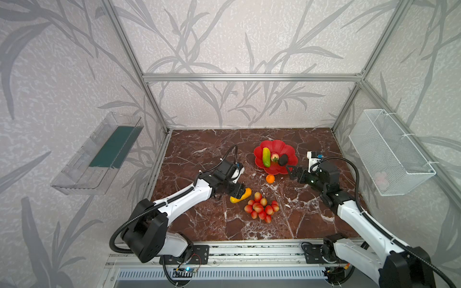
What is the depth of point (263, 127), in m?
1.284
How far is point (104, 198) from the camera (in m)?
0.734
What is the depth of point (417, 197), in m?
0.695
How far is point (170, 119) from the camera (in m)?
1.212
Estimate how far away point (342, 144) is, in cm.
120.5
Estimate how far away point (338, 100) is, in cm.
111.3
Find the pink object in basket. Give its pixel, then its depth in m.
(380, 179), 0.749 m
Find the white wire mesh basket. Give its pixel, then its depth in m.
(394, 163), 0.645 m
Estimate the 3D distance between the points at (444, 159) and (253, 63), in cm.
85.8
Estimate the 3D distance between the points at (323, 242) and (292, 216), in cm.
20.4
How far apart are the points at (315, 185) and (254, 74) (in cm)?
65.3
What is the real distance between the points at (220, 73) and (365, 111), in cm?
73.8
